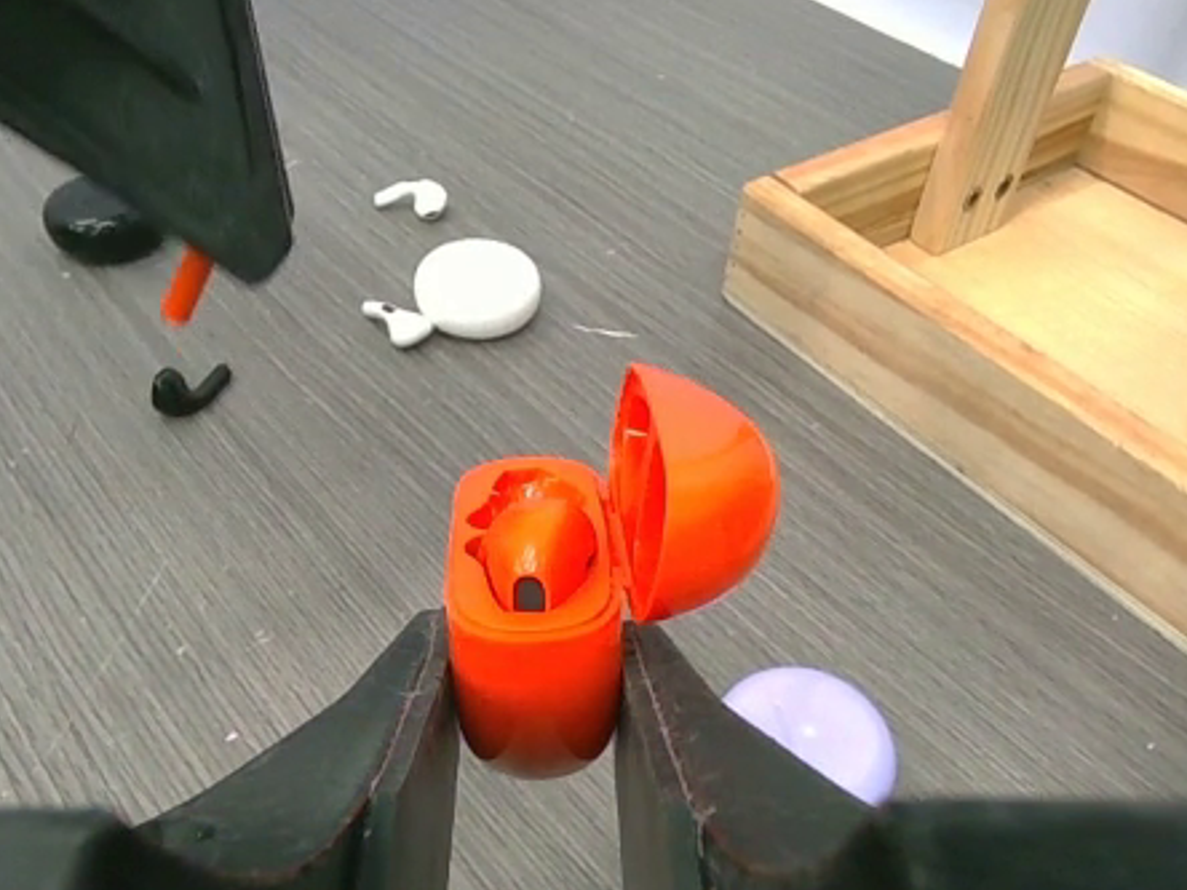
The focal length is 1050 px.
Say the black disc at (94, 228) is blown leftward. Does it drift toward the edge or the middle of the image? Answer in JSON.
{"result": "the edge"}

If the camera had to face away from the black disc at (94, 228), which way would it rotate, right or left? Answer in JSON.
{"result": "right"}

